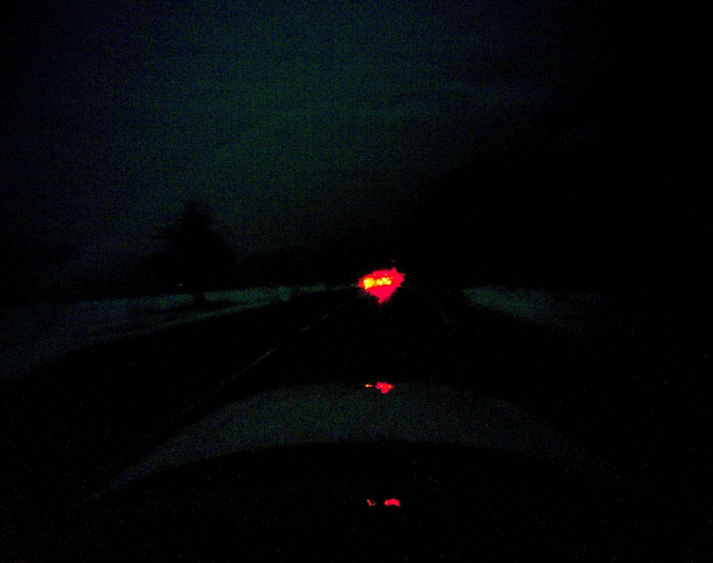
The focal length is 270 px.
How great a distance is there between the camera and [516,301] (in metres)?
14.1

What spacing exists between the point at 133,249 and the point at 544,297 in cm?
1762

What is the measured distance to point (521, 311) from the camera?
41.0ft

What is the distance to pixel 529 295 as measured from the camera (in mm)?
16308

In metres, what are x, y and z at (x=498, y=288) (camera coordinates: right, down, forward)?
(12.21, 0.77, 23.86)

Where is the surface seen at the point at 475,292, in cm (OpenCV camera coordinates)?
(1024, 114, 2399)

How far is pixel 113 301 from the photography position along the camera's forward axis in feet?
25.0

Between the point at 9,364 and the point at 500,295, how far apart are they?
20474 millimetres

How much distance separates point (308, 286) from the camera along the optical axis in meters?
34.3

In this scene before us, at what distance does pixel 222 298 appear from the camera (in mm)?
20500

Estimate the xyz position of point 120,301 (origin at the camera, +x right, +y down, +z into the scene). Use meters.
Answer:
(-6.98, 0.62, 7.72)

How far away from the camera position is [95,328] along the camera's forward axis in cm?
910

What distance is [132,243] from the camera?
7861 millimetres

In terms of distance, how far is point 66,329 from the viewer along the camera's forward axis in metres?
8.85
